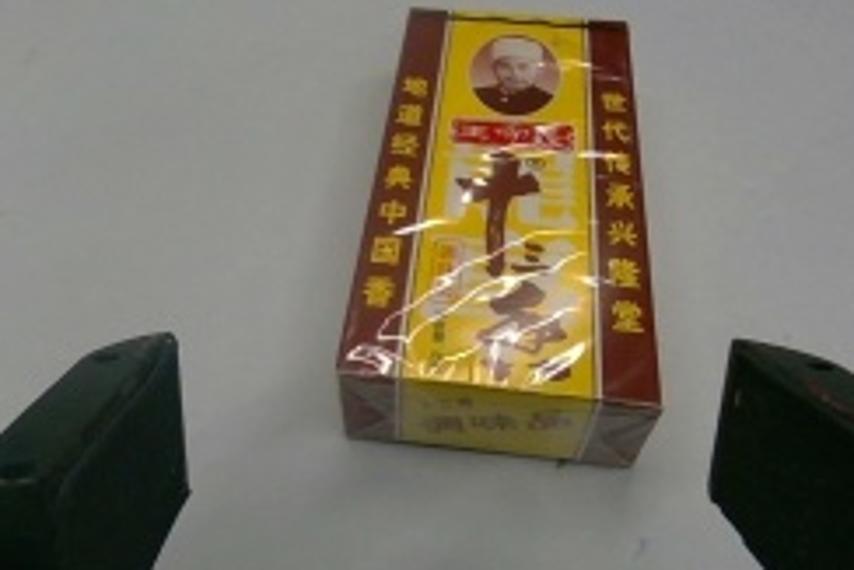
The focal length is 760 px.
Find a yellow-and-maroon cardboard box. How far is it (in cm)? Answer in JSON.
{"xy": [502, 340], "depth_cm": 14.1}
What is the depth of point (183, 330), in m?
0.174
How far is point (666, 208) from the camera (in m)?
0.192
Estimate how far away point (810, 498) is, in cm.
8.0
